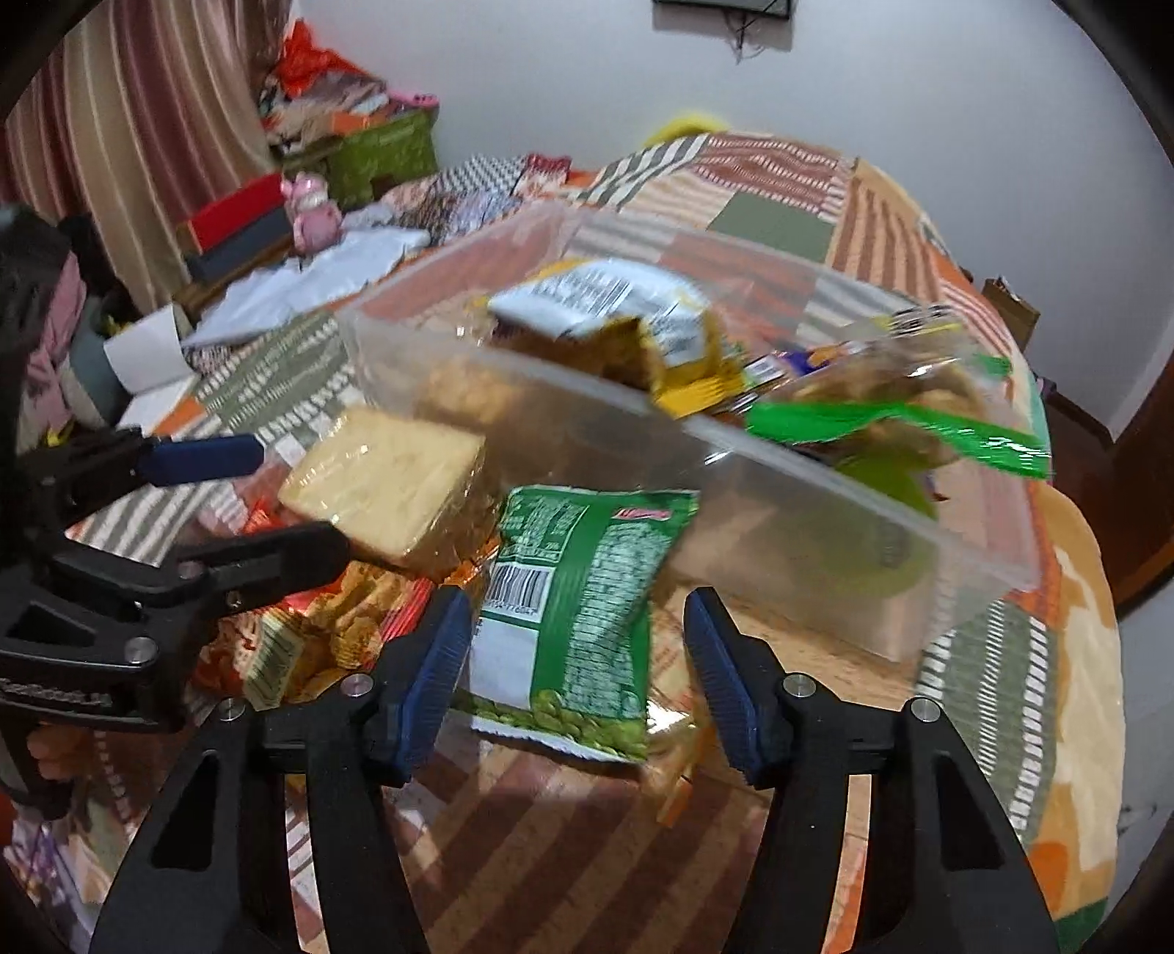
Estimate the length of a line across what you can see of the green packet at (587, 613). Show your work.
Physical size ≈ 4.4 cm
Edge pixels: (487, 593), (649, 626)
Size in pixels = √((649 - 487)² + (626 - 593)²) = 165 px
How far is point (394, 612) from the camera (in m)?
0.131
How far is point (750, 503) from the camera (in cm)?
11.8
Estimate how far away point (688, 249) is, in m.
0.218
